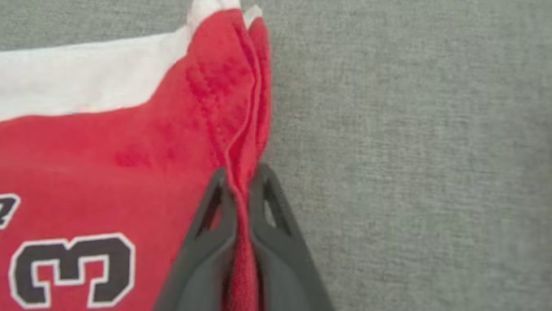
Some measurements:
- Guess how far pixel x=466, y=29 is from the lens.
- 15.7 centimetres.
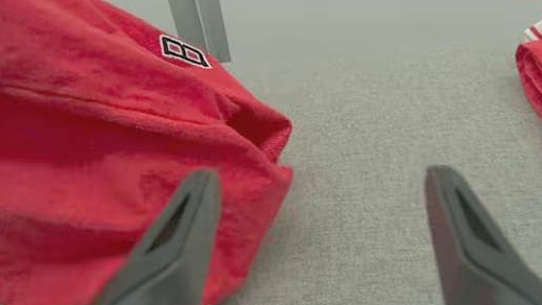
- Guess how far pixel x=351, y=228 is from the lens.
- 26.4 centimetres.
